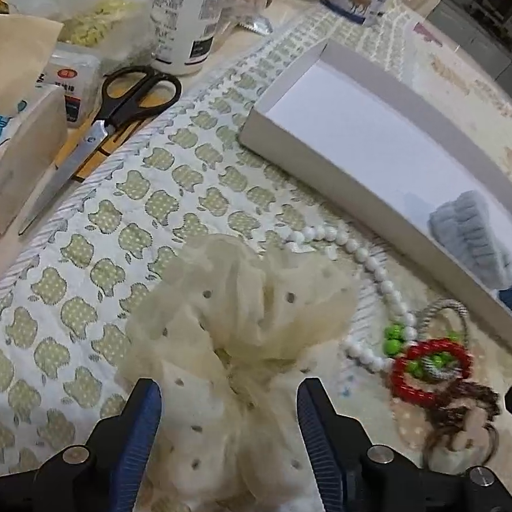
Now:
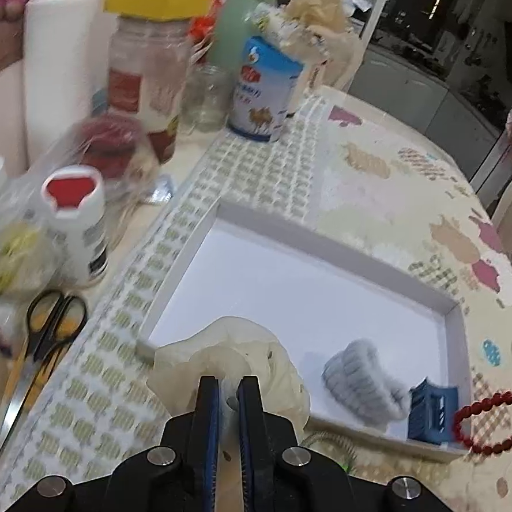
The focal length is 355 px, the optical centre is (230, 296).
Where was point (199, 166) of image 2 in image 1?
[296, 20]
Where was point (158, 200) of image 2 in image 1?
[258, 31]
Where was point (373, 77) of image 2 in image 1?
[439, 27]
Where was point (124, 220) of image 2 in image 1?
[225, 31]
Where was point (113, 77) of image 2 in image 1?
out of view
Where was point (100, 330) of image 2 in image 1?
[195, 109]
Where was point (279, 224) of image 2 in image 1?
[385, 78]
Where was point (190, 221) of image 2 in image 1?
[291, 53]
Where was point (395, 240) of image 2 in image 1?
[478, 143]
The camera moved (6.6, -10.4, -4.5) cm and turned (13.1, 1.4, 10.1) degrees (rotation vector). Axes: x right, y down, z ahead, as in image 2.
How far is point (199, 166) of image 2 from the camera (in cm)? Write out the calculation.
Same point in image 1: (296, 20)
Lens distortion: too large to triangulate
Depth ≈ 49.0 cm
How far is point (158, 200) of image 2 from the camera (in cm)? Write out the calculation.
Same point in image 1: (258, 31)
Lens distortion: too large to triangulate
Depth ≈ 42.7 cm
